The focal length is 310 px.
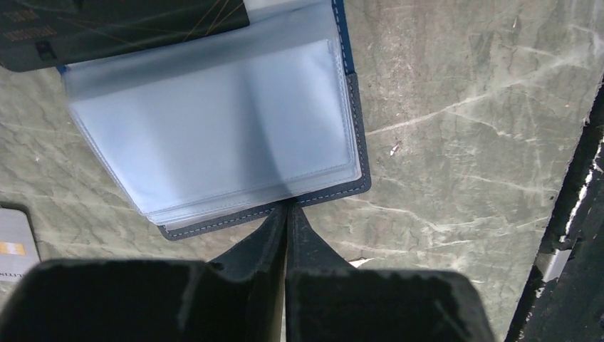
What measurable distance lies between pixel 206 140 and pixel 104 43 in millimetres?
44

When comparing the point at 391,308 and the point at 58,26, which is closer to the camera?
the point at 391,308

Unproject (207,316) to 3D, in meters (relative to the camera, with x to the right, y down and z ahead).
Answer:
(-0.012, 0.018, 0.038)

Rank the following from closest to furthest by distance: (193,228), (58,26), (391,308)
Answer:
(391,308) < (58,26) < (193,228)

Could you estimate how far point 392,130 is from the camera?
0.135 meters

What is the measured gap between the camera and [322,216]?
15.7cm

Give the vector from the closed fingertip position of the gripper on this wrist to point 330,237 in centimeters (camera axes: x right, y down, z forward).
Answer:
(2.2, 1.7, 1.6)

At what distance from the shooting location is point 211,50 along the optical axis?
10.1 centimetres

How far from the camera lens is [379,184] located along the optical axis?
0.150 m

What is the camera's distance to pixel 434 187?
153mm

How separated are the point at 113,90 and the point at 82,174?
5.5 cm

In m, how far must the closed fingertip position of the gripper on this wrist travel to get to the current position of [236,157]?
0.042

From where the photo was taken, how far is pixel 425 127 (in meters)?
0.135

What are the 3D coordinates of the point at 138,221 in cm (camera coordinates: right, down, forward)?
(-8.0, 2.4, 15.0)

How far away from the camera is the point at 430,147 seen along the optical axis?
0.141m

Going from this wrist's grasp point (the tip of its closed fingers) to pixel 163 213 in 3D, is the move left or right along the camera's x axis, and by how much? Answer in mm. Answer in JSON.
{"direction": "left", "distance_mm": 54}

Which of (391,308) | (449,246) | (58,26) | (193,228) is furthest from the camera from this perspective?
(449,246)

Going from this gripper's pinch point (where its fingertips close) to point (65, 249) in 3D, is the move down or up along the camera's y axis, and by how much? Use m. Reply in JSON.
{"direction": "down", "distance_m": 0.022}

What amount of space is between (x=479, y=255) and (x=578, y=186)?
2.44 inches

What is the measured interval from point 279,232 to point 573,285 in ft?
0.729

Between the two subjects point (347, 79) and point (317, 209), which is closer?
point (347, 79)

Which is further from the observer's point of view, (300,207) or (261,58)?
(300,207)

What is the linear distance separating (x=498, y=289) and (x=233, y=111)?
0.678 ft

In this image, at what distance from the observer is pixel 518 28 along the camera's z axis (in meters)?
0.116

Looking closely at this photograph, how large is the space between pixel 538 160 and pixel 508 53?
61mm

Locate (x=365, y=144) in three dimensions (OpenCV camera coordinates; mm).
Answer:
(28, -12, 135)

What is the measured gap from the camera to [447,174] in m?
0.150
